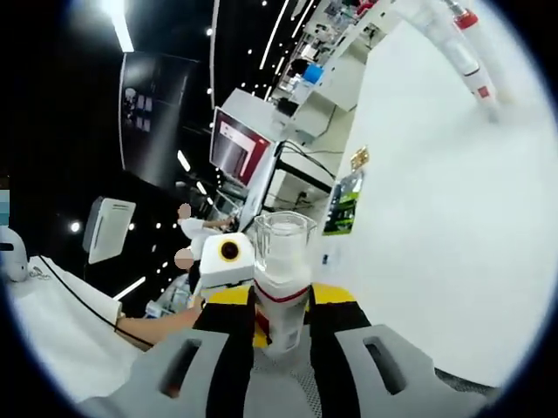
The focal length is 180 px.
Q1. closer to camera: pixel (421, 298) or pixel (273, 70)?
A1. Pixel (421, 298).

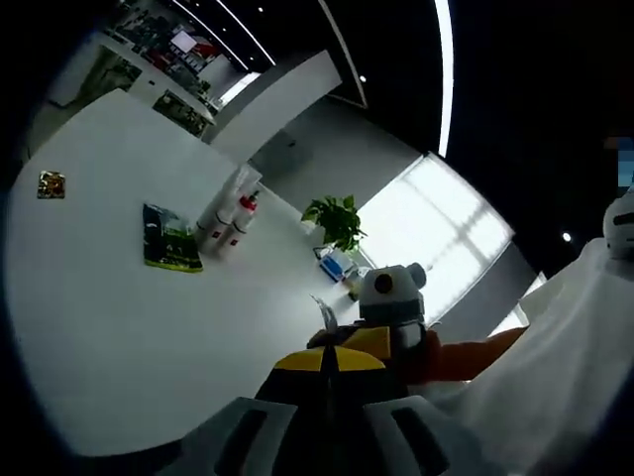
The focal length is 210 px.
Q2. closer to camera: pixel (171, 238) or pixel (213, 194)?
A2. Pixel (171, 238).

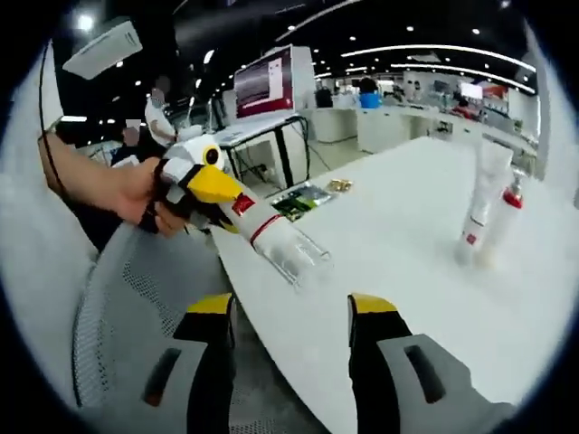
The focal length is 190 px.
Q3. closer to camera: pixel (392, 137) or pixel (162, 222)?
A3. Pixel (162, 222).

